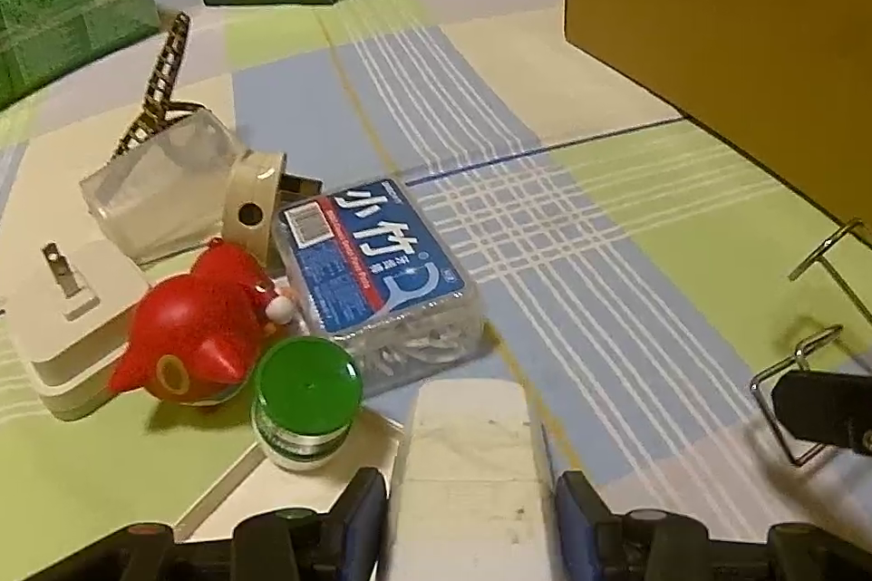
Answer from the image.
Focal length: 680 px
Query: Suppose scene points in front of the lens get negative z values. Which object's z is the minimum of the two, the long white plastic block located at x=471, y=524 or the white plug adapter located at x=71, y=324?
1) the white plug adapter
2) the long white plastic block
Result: 1) the white plug adapter
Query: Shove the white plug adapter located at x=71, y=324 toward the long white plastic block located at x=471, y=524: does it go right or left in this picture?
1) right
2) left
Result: 1) right
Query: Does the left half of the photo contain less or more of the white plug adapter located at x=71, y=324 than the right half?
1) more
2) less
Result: 1) more
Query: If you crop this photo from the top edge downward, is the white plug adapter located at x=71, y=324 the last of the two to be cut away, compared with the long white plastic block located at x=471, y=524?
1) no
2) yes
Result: 1) no
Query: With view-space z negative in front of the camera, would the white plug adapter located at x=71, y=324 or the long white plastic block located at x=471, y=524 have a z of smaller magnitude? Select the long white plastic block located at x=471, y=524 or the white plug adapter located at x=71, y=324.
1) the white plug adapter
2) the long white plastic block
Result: 2) the long white plastic block
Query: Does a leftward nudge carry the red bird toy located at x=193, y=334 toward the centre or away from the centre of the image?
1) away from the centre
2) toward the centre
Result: 1) away from the centre
